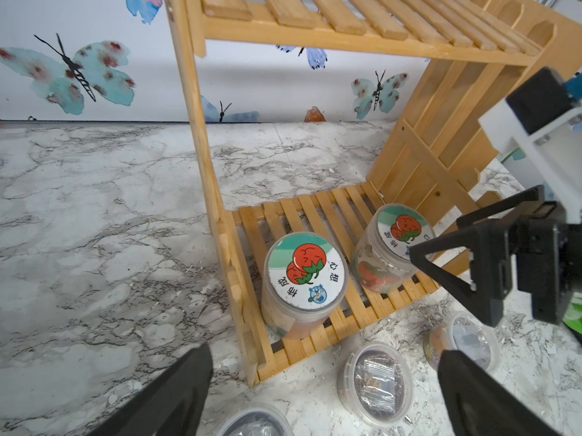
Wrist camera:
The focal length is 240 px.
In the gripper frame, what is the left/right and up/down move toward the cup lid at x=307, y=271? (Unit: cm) 1.6 cm to the left, then 5.7 cm down.
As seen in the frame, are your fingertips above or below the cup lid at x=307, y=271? Below.
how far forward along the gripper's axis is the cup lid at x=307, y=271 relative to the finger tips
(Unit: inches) 5.0 in.
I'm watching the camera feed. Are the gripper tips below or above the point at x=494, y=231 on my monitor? Below.
